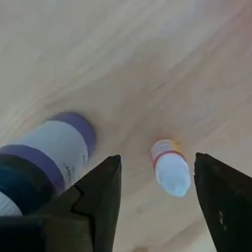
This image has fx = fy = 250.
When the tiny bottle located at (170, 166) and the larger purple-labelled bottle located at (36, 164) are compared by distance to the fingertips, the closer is the tiny bottle.
